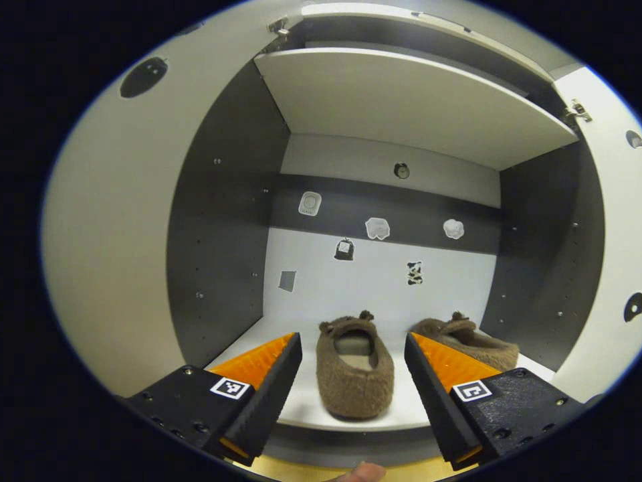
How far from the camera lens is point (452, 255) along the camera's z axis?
1.185 ft

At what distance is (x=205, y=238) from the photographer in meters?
0.207

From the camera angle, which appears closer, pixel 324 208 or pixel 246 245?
pixel 246 245

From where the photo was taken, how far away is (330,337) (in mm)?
240

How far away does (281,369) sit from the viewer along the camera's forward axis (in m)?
0.098

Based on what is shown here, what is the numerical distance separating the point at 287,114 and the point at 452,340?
482 mm

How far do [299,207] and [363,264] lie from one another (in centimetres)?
16.5

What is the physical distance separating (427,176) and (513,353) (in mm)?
376

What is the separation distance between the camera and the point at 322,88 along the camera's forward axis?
235 mm

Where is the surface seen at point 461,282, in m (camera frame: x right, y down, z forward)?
(0.281, 0.096, 0.359)

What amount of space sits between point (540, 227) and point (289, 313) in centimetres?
50.0

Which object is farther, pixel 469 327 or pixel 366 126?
pixel 366 126

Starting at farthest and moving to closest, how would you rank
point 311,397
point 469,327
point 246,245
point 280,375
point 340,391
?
point 246,245, point 469,327, point 311,397, point 340,391, point 280,375

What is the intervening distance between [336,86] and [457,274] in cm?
43.8

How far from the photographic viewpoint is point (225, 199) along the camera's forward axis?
0.232 m

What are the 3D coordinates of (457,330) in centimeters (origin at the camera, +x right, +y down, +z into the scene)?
(18.2, 14.2, 22.7)

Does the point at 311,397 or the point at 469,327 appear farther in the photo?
the point at 469,327

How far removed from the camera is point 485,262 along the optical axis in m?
0.348

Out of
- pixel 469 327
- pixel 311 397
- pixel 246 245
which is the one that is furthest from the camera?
pixel 246 245

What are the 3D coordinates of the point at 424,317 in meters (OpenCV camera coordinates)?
(0.207, 0.180, 0.374)

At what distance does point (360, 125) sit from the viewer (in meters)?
0.329

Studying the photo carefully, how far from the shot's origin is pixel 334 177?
0.377m

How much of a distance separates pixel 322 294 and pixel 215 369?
312mm
